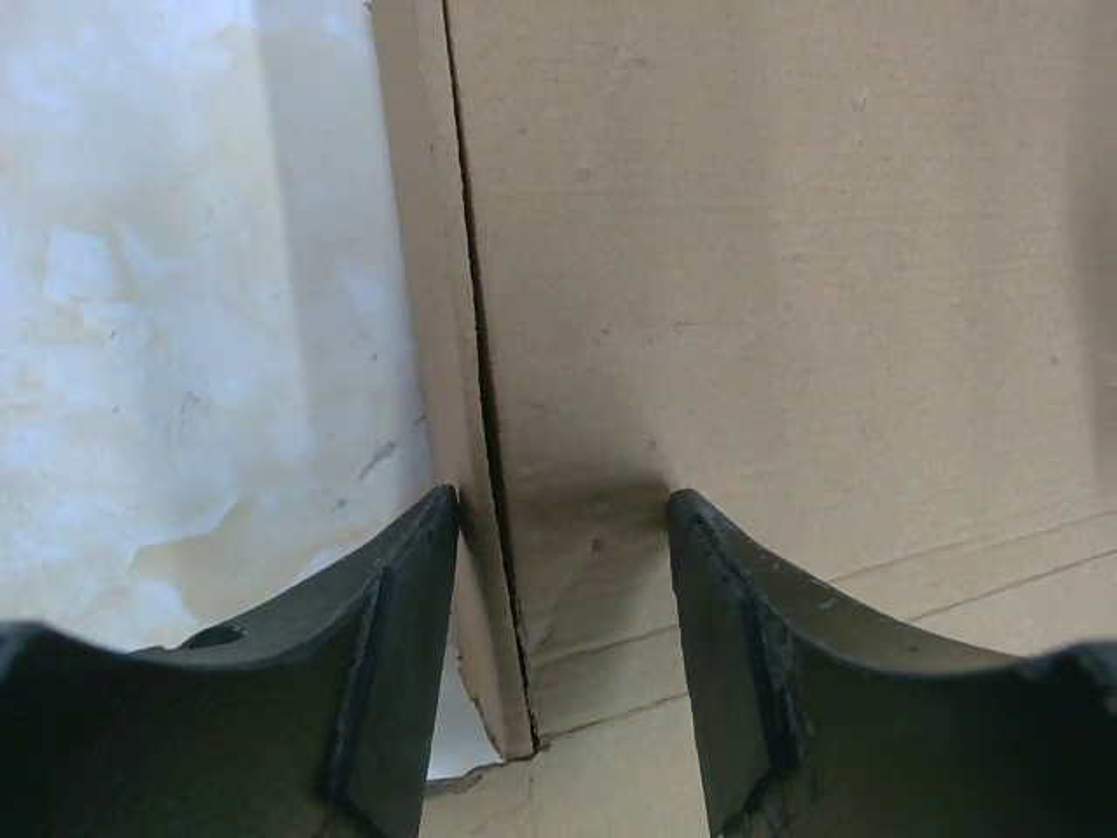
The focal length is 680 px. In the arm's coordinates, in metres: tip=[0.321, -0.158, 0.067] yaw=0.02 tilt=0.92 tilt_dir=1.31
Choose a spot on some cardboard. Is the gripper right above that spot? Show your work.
Cardboard: at (774, 254)
Going straight down, the gripper lands at: (571, 507)
Gap right in the picture: about 0.048 m
Gap up in the picture: about 0.058 m
Picture right, in the arm's axes = (cos(yaw), sin(yaw)) = (cos(0.02), sin(0.02)) = (1.000, 0.020)
Picture up, in the arm's axes = (-sin(yaw), cos(yaw)) = (-0.020, 1.000)
Move = gap right * picture right + gap up * picture up = 0.048 * (1.000, 0.020) + 0.058 * (-0.020, 1.000) = (0.047, 0.059) m
Goal = tip + move = (0.321, -0.158) + (0.047, 0.059) = (0.368, -0.099) m
Length of the move = sqrt(0.047^2 + 0.059^2) = 0.075 m
Lined up (within 0.02 m)? 0.075 >= 0.02, so no
